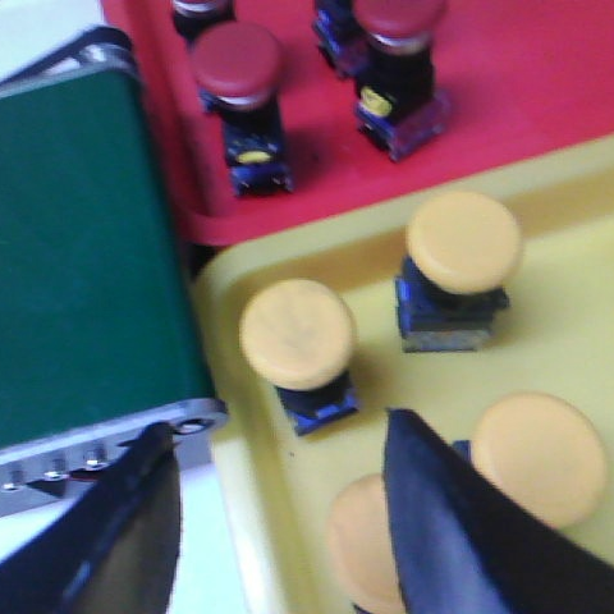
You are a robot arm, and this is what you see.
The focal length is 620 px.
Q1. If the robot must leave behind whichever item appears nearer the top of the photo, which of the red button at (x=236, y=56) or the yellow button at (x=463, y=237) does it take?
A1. The yellow button

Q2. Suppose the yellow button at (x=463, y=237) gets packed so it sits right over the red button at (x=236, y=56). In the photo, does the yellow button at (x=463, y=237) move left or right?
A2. Left

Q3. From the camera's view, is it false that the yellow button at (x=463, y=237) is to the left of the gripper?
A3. Yes

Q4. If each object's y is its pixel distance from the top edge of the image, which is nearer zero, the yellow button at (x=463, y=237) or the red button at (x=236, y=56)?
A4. The red button

